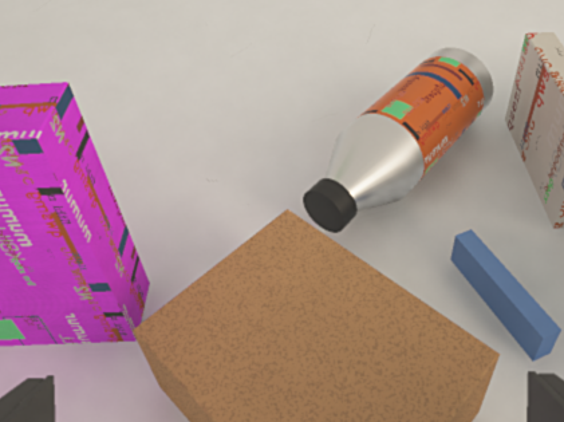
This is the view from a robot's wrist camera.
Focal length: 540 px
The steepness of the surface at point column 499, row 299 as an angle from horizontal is 89 degrees.
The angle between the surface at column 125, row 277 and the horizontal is 90 degrees.
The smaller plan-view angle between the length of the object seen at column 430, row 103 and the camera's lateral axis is 49 degrees.
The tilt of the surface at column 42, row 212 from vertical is 0 degrees.
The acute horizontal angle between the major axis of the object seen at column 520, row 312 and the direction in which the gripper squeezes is 68 degrees.
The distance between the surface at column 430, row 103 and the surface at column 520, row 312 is 0.136 meters.
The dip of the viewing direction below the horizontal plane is 47 degrees.
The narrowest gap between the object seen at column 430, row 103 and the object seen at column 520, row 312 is 0.040 meters.
